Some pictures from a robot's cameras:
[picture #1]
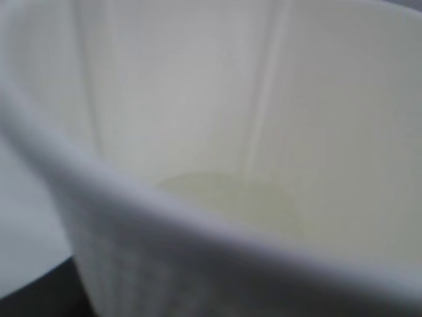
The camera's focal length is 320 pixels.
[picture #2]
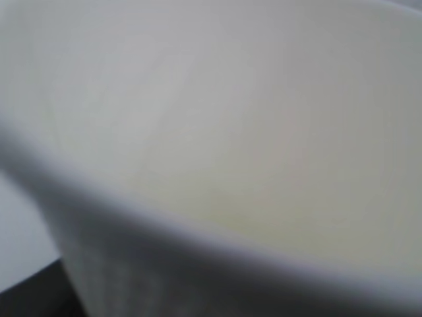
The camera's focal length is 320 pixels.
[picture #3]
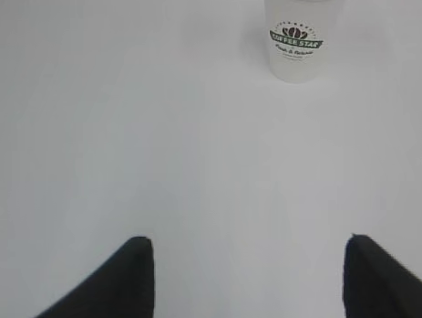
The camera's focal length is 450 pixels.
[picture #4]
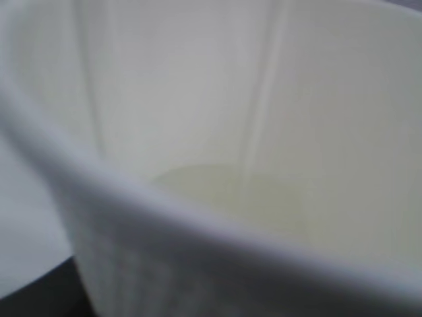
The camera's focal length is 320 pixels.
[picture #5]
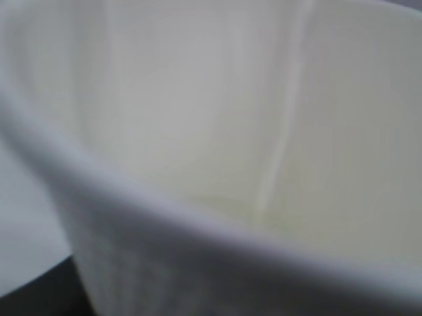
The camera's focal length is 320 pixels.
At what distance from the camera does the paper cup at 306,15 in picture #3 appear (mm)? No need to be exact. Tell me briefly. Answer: Roughly 421 millimetres.
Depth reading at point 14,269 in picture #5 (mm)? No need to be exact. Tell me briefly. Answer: Roughly 202 millimetres from the viewpoint.
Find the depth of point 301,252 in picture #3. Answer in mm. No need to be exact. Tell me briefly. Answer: Somewhere near 371 millimetres.
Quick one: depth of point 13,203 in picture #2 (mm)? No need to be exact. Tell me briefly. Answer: I'd estimate 238 millimetres.
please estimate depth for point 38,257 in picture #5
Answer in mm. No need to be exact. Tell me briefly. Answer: Point 38,257 in picture #5 sits about 211 millimetres away.
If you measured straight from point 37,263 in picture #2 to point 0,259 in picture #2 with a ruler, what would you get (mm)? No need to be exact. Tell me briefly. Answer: Around 22 millimetres.
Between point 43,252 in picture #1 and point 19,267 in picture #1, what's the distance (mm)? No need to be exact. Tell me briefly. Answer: Somewhere around 15 millimetres.
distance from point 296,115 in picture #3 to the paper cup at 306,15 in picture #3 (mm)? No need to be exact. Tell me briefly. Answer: That's roughly 102 millimetres.
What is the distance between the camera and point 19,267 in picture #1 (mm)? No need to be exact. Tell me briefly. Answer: 204 millimetres or so.
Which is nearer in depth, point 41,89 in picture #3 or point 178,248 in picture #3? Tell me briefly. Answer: point 178,248 in picture #3
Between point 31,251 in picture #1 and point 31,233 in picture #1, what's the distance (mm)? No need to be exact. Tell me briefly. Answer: Best guess: 15 millimetres.
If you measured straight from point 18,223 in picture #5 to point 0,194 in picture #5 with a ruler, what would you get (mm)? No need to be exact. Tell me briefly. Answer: It comes to 35 millimetres.
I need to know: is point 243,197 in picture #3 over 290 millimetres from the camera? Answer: Yes.
